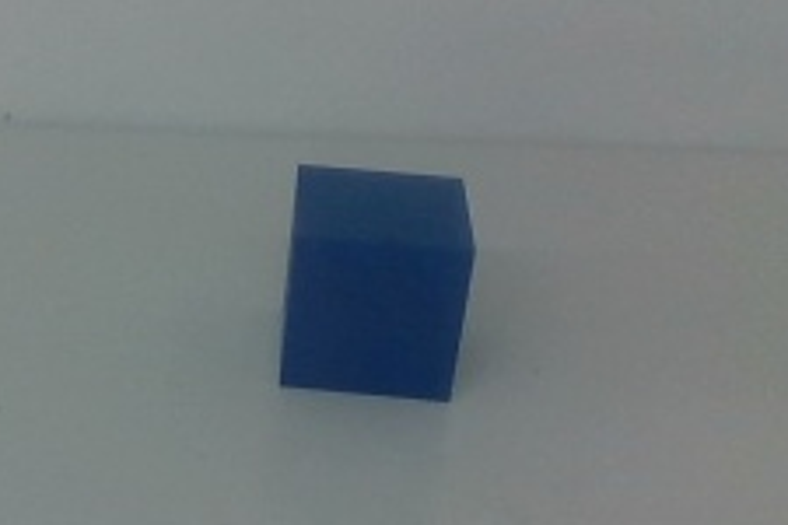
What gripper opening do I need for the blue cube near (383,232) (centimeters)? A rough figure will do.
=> 5 centimeters.
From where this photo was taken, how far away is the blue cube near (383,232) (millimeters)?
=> 443 millimeters.
